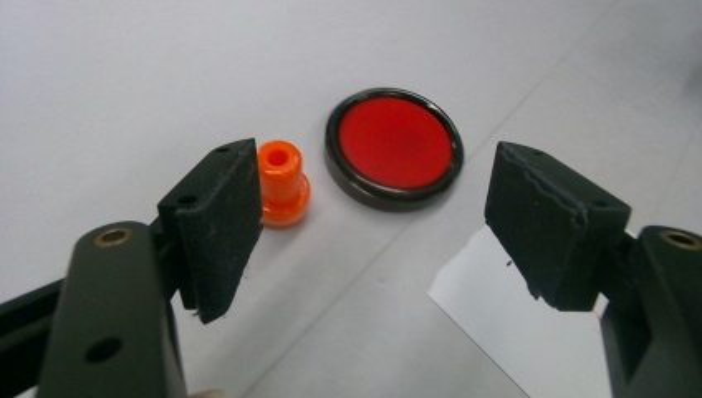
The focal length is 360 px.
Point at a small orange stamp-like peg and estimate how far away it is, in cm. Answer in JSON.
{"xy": [282, 179], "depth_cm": 13.2}
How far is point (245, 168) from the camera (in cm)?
9.9
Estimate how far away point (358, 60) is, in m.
0.216
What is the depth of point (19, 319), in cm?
6.6
